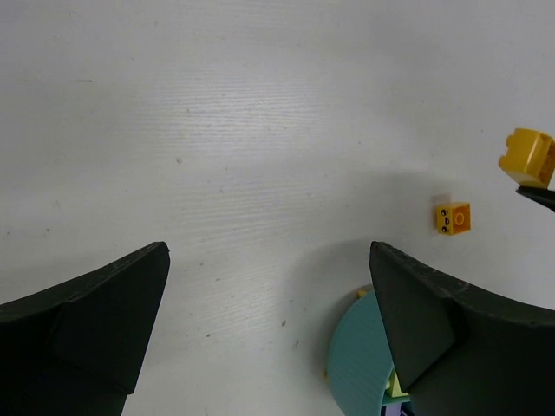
Judging from the image, how far is pixel (478, 100) from pixel (76, 116)?
[1] 70.0 cm
[2] 14.5 cm
[3] 41.4 cm
[4] 24.5 cm
Answer: [3] 41.4 cm
Is it more than 10 cm from the camera to pixel (494, 384)?
[1] Yes
[2] No
Answer: [2] No
Tell me the distance from the viewpoint to pixel (76, 116).
[1] 50.0 cm
[2] 23.3 cm
Answer: [2] 23.3 cm
